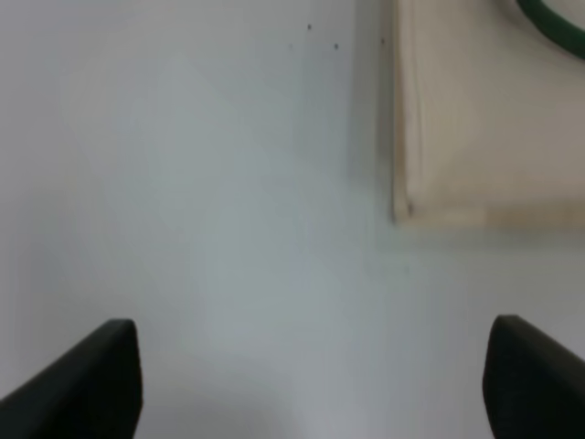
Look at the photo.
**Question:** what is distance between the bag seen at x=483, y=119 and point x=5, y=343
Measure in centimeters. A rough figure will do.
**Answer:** Around 35 centimeters.

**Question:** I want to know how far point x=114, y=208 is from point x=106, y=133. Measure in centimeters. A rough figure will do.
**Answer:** Around 5 centimeters.

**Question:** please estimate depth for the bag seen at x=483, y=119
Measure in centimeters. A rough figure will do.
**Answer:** Around 34 centimeters.

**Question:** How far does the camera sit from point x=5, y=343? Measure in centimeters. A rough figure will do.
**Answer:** Around 38 centimeters.

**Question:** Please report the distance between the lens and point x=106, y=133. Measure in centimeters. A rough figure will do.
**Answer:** Around 39 centimeters.

